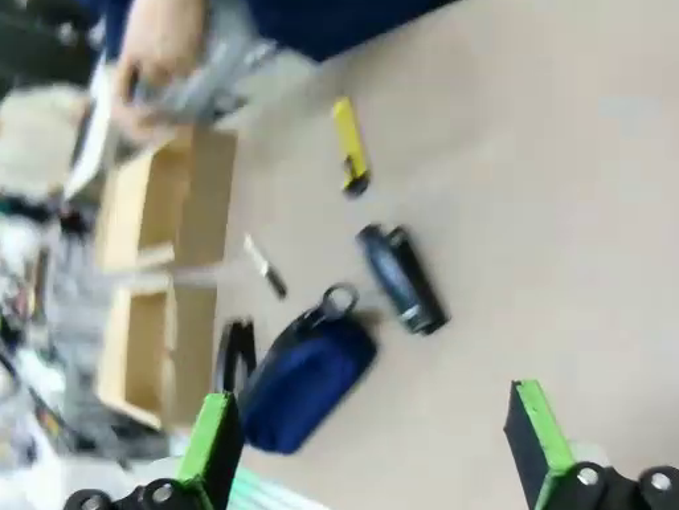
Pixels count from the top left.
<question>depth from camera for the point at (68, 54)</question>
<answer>about 4248mm</answer>
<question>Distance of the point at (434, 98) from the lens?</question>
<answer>about 504mm</answer>
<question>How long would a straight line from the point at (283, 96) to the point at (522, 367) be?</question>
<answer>about 551mm</answer>
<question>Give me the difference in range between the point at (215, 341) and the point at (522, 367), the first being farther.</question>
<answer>about 367mm</answer>
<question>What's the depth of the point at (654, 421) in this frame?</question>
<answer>about 288mm</answer>
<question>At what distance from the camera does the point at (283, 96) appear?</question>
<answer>about 733mm</answer>
